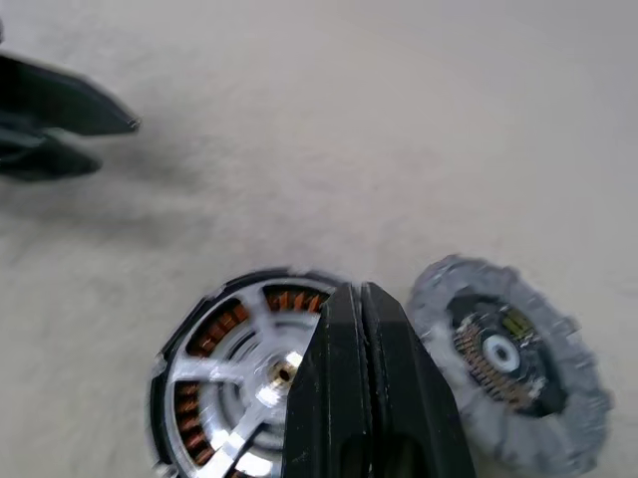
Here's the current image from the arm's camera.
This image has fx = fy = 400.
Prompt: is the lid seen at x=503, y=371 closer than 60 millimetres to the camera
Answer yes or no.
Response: No

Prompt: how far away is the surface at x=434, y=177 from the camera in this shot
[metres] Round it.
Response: It's 0.22 metres away.

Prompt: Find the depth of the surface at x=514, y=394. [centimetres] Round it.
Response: The surface at x=514, y=394 sits about 12 centimetres away.

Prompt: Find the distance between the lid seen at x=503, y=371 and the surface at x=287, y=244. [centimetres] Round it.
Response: ~10 centimetres

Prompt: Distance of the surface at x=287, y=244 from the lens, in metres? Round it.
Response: That's 0.19 metres.

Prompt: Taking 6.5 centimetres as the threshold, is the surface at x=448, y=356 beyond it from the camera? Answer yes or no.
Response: Yes

